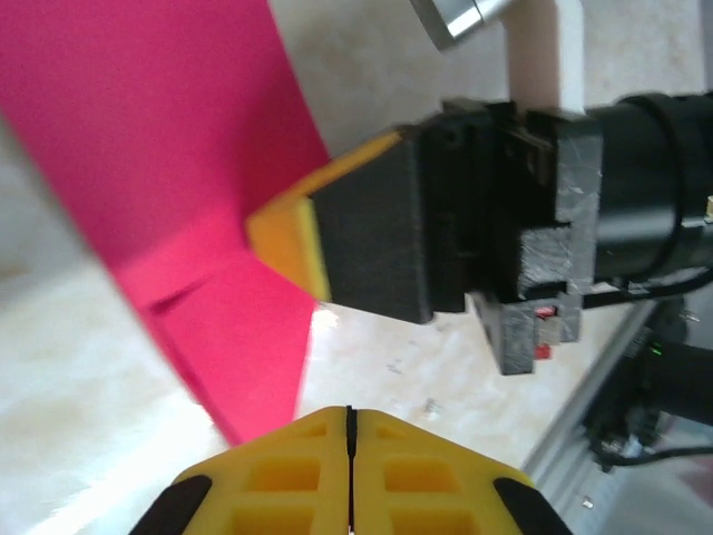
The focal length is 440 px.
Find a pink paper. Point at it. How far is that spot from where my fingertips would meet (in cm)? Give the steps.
Where the fingertips would meet: pixel (352, 431), depth ≈ 9.4 cm
Pink paper: pixel (159, 112), depth ≈ 14.1 cm
Ahead = object depth - fingertip depth = 14.1 - 9.4 = 4.7 cm
Right of the fingertips ≈ -6.2 cm
Down from the fingertips ≈ -8.6 cm
Distance = √(ahead² + right² + down²) = √(4.7² + (-6.2)² + (-8.6)²) = 11.6 cm
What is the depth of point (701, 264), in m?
0.131
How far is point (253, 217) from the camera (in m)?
0.154
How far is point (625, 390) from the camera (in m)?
0.372
